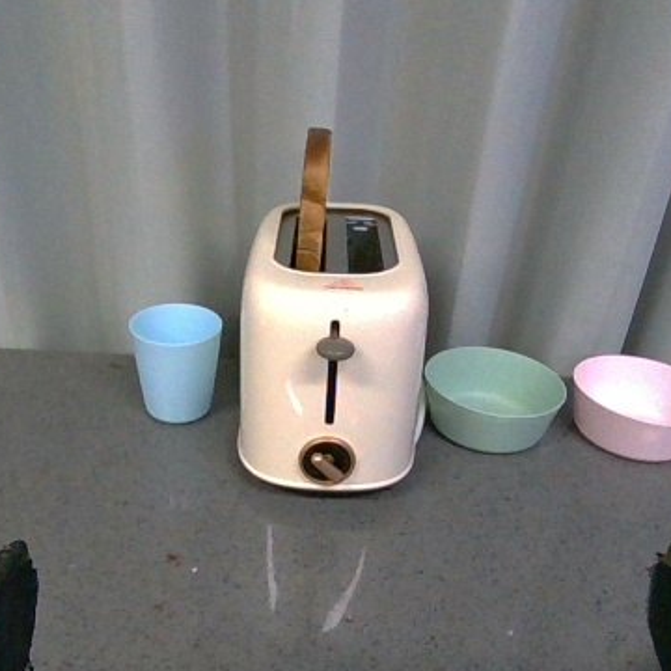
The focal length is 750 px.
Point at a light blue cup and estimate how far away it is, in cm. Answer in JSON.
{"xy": [176, 364], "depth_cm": 60.6}
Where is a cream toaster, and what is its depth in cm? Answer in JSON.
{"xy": [334, 328], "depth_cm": 47.5}
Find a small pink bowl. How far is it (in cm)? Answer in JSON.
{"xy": [629, 392], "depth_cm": 68.5}
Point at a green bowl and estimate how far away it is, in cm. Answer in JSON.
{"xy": [494, 397], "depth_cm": 69.2}
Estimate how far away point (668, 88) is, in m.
0.560
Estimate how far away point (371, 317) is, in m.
0.477
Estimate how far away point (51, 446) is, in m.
0.610
